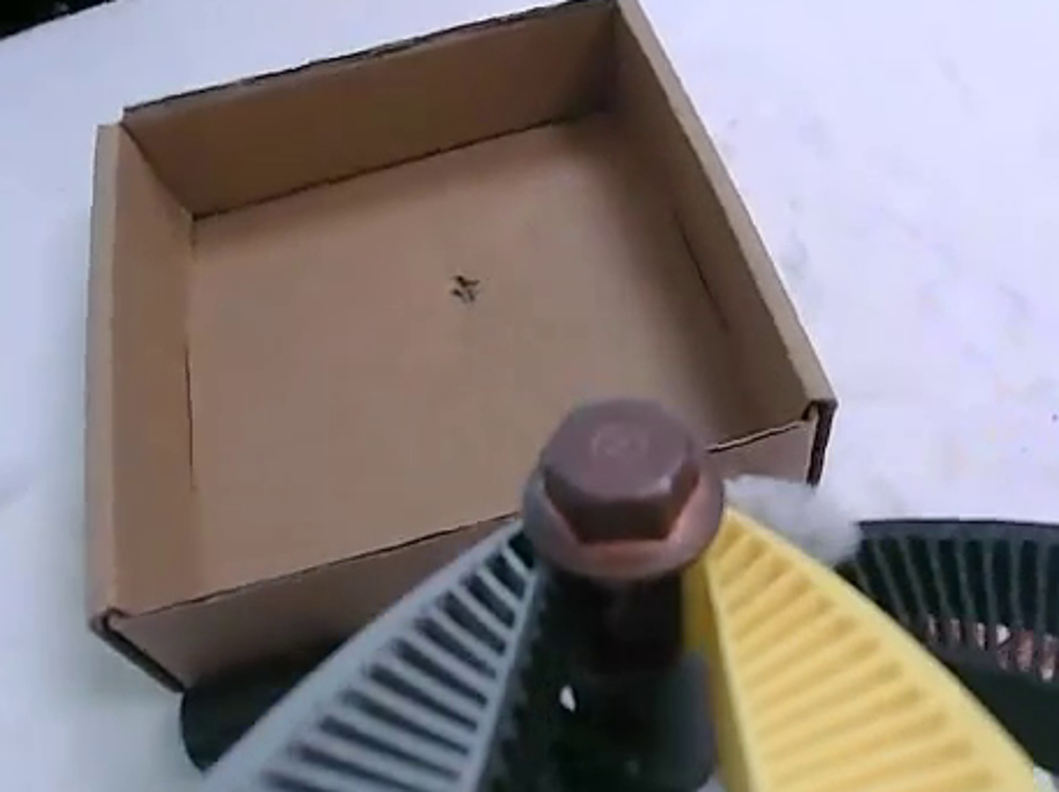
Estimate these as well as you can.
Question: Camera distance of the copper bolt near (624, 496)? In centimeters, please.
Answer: 10.2 cm

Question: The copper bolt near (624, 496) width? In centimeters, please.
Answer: 2.1 cm

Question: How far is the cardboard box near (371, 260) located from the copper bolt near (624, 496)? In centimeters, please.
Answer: 21.9 cm

